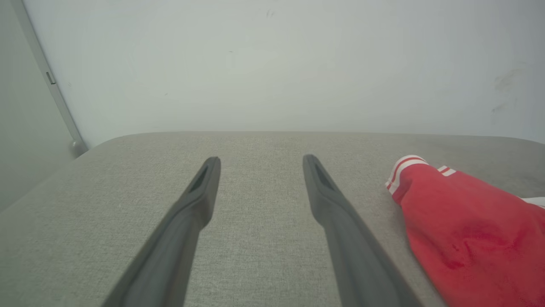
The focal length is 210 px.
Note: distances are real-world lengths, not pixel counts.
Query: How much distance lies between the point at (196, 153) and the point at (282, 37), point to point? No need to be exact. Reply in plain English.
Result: Close to 39 cm.
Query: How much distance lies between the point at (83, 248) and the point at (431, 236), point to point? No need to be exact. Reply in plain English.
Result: Close to 36 cm.
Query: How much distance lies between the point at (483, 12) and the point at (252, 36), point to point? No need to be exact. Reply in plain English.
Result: Close to 63 cm.
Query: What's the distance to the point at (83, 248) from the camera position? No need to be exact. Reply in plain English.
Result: It's about 22 cm away.
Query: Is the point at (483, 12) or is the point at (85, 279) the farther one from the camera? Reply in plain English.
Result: The point at (483, 12) is deeper.
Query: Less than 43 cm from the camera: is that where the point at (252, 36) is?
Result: No.
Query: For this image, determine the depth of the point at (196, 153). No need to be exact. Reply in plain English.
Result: Maybe 39 cm.
